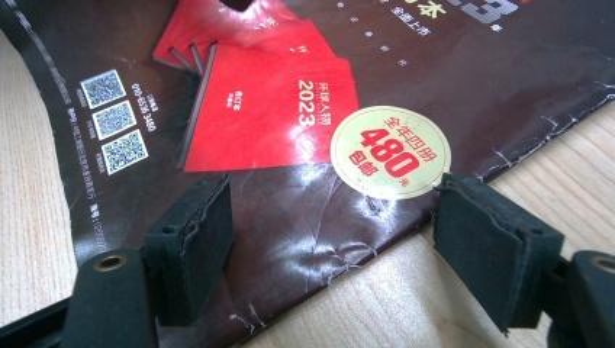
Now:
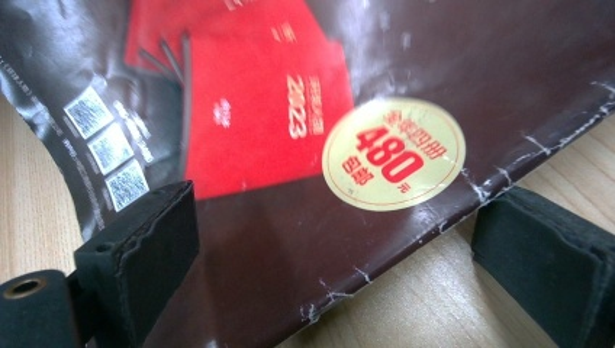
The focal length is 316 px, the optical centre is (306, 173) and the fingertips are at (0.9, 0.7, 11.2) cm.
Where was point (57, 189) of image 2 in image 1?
[41, 143]
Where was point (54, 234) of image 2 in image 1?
[37, 185]
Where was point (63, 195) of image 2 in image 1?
[48, 149]
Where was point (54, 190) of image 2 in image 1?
[38, 144]
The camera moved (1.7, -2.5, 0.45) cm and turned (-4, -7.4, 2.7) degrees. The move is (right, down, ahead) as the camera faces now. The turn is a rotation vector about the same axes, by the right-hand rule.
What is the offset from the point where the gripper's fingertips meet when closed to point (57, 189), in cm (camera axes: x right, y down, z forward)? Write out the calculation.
In image 1: (41, 143)
Lens distortion: small
Without the rotation = (41, 143) rotated by (4, 7.4, -2.7) degrees = (101, 135)
Disparity in y = 135 − 189 = -54 px
Pixels from centre = 135 − 173 = -38 px
Depth = (focal length × move down − pixels from centre × move ahead) / disparity = (316 × (-2.5) − (-38) × 0.45) / (-54) = (-790 − (-17.1)) / (-54) = -772.9 / (-54) = 14.3 cm
Right of the camera = (x − centre x) × depth / focal length = (57 − 306) × 14.3 / 316 = -11.3 cm
Down from the camera = (y − centre y) × depth / focal length = (189 − 173) × 14.3 / 316 = 0.7 cm
From the fingertips = (right, down, depth) − fingertips = (-11.3, 0.7, 14.3) − (0.9, 0.7, 11.2) = (-12.2, 0.0, 3.1) cm
Between the fingers? no
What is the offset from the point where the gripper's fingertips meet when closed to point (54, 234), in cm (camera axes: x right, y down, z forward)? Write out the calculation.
In image 1: (37, 185)
Lens distortion: small
Without the rotation = (37, 185) rotated by (4, 7.4, -2.7) degrees = (101, 173)
Disparity in y = 173 − 234 = -61 px
Pixels from centre = 173 − 173 = 0 px
Depth = (focal length × move down − pixels from centre × move ahead) / disparity = (316 × (-2.5) − 0 × 0.45) / (-61) = (-790 − 0) / (-61) = -790 / (-61) = 13.0 cm
Right of the camera = (x − centre x) × depth / focal length = (54 − 306) × 13.0 / 316 = -10.4 cm
Down from the camera = (y − centre y) × depth / focal length = (234 − 173) × 13.0 / 316 = 2.5 cm
From the fingertips = (right, down, depth) − fingertips = (-10.4, 2.5, 13.0) − (0.9, 0.7, 11.2) = (-11.3, 1.8, 1.8) cm
Between the fingers? no
